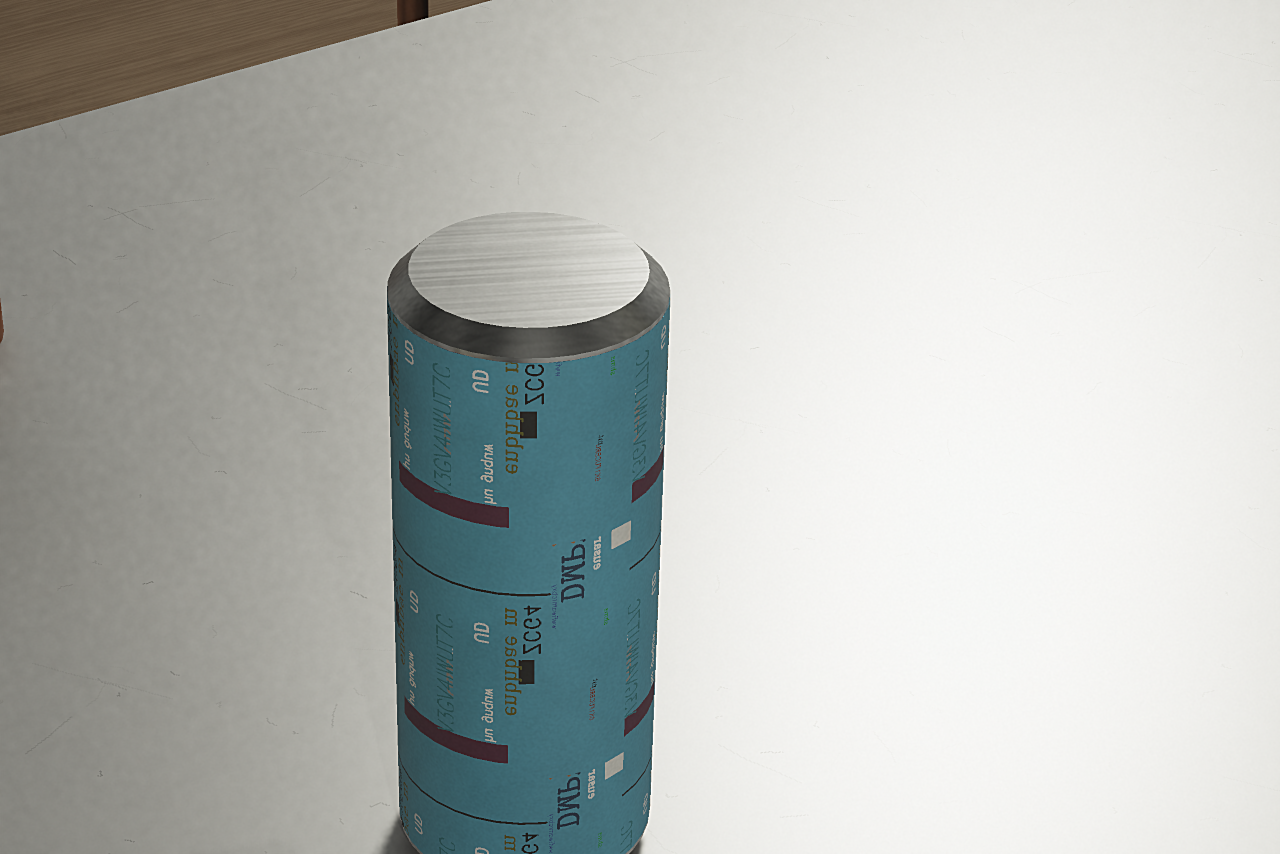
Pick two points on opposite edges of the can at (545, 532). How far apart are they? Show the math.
Actual size ≈ 5.2 cm
Endpoints: (393, 532), (660, 532)
Size in the image = 660 − 393 = 267 px
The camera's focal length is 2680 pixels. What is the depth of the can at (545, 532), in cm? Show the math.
Distance from the camera = focal length × actual size / size in the image = 2680 × 5.2 / 267 = 52.2 cm
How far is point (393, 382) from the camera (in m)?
0.50
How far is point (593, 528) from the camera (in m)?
0.50
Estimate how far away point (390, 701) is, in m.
0.60
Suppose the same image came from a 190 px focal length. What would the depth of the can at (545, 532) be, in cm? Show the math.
Distance from the camera = focal length × actual size / size in the image = 190 × 5.2 / 267 = 3.7 cm
